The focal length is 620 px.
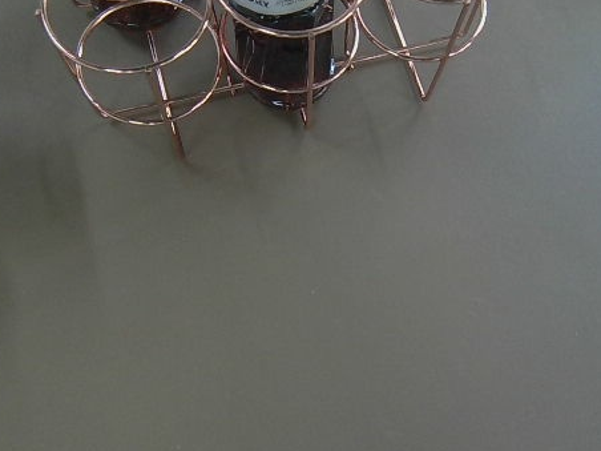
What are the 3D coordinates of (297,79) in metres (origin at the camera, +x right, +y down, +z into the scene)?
(-0.002, -0.093, 0.395)

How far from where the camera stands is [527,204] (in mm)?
422

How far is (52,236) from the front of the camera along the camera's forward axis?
1.343 ft

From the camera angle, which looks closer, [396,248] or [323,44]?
[323,44]

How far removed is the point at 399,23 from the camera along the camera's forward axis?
0.464 metres

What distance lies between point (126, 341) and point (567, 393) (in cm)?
28.1

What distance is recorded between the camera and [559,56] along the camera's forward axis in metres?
0.457

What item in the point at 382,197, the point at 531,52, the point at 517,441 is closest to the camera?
the point at 517,441

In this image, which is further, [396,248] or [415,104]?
[415,104]

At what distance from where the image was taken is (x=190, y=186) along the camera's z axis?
0.421m

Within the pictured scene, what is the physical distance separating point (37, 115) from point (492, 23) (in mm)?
335

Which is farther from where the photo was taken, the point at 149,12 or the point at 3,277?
the point at 149,12

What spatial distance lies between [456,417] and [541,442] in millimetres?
56

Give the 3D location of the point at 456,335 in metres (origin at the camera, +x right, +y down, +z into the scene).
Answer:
(0.101, 0.072, 0.395)

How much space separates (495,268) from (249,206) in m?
0.170

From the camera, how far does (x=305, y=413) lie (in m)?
0.380

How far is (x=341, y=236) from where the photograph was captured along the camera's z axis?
16.27 inches

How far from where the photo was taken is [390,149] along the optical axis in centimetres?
43.2

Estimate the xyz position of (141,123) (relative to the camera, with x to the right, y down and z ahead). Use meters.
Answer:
(-0.105, -0.068, 0.421)

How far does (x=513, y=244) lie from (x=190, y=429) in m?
0.241

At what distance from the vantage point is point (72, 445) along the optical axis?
37.3 centimetres

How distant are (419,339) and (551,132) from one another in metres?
0.182

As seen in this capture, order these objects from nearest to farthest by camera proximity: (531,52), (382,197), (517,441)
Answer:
(517,441), (382,197), (531,52)
